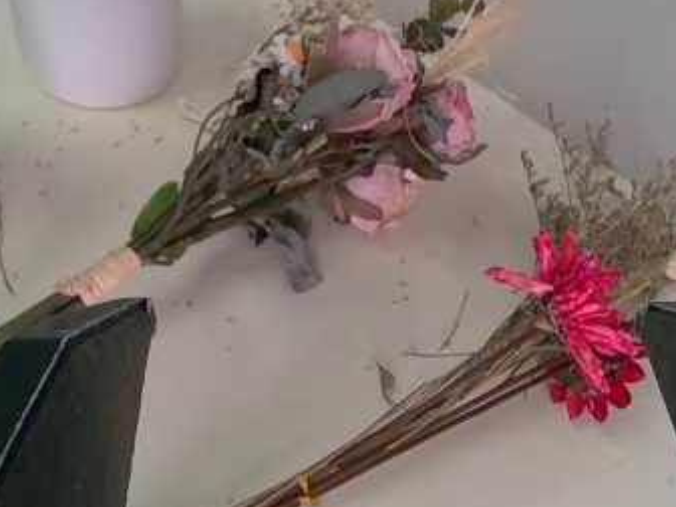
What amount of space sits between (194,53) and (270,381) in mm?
186

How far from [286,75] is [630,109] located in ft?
0.752

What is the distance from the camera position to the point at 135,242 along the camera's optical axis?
282 mm

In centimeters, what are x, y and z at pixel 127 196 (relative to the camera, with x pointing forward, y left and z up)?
(33.4, 8.8, 2.4)

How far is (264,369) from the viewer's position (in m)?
0.296

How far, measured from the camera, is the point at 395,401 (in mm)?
298

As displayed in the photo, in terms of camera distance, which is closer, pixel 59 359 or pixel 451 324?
pixel 59 359

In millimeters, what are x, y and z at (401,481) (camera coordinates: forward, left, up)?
(280, -22, -80)

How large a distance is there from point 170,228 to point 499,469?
148 millimetres

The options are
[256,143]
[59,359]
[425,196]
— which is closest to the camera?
[59,359]

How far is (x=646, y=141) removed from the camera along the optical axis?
0.414 m

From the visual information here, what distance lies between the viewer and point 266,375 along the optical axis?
29.5 centimetres

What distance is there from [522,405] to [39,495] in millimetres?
260

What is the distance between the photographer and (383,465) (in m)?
0.282

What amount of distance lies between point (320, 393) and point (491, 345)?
66 mm

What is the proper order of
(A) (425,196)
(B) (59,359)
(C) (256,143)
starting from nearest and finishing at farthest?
(B) (59,359) < (C) (256,143) < (A) (425,196)

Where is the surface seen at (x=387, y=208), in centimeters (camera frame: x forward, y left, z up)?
(32.1, -2.0, 1.8)

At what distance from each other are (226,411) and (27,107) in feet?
0.568

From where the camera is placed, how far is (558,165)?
1.276 ft

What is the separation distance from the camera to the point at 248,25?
1.372 feet

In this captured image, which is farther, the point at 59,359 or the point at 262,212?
the point at 262,212

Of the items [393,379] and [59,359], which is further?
[393,379]

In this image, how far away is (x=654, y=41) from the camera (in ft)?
1.579
